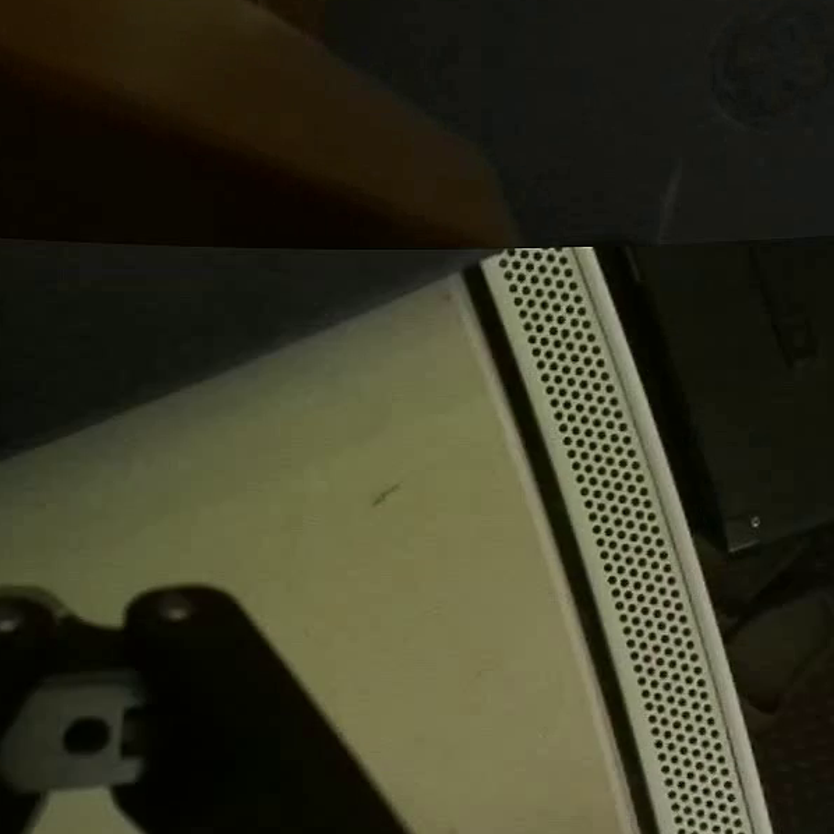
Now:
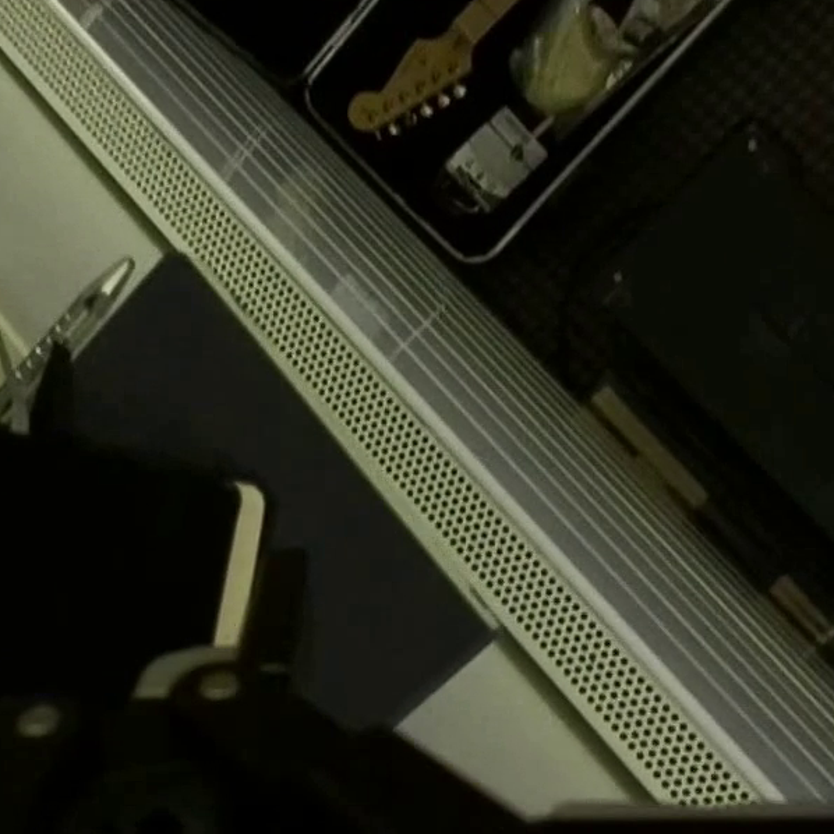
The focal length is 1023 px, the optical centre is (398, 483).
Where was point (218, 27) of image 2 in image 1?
out of view
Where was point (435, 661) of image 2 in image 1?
moved
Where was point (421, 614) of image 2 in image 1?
moved
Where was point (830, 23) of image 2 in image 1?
out of view
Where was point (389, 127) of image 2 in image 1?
out of view
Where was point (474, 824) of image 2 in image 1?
on the gripper
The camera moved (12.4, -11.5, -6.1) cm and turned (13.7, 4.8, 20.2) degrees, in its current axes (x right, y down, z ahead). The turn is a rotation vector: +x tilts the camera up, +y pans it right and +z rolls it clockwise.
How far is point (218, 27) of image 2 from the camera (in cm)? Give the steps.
Same point in image 1: out of view, so can't triangulate
Depth ≈ 120.1 cm
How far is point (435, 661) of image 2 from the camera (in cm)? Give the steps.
Same point in image 1: it moved, so can't triangulate
Depth ≈ 26.5 cm
